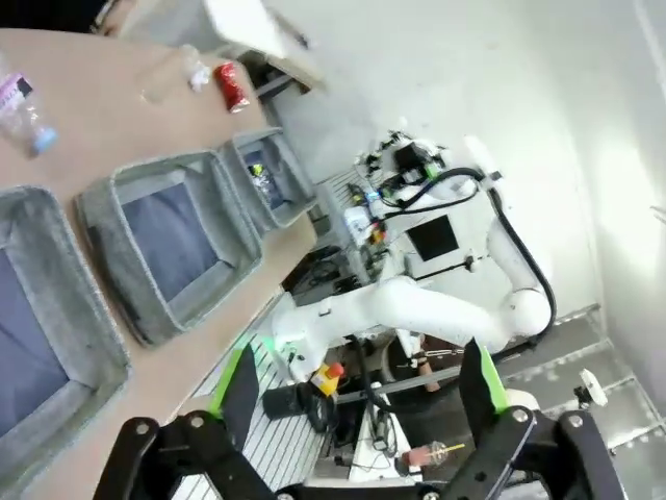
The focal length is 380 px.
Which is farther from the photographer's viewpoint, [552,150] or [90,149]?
[552,150]

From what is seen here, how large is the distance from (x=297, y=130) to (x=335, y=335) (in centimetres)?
291.4

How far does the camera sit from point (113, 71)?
512 millimetres

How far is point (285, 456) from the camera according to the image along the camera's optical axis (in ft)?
2.82

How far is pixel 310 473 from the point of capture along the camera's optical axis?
924 millimetres

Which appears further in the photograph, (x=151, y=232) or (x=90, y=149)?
(x=151, y=232)

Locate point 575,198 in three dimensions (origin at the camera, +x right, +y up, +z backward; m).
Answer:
(2.290, 0.560, -3.074)

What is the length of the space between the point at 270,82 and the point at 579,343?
367.0 centimetres

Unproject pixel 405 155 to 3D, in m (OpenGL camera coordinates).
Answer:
(0.149, 0.218, -0.785)

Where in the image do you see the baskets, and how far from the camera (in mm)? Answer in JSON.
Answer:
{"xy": [173, 234], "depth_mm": 566}

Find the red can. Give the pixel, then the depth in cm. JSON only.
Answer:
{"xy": [231, 85], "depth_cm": 84.4}

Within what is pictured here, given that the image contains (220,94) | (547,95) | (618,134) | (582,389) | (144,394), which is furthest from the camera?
(547,95)

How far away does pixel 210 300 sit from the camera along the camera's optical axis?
1.834 feet

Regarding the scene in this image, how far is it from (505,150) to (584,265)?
4.698 ft

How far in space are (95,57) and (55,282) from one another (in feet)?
1.30

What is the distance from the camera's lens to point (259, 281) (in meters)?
0.78

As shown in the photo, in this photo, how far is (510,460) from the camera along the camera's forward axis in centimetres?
7.7

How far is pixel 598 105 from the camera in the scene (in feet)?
6.97

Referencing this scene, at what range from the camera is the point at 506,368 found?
3.25 m

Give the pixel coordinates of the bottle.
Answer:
(22, 108)
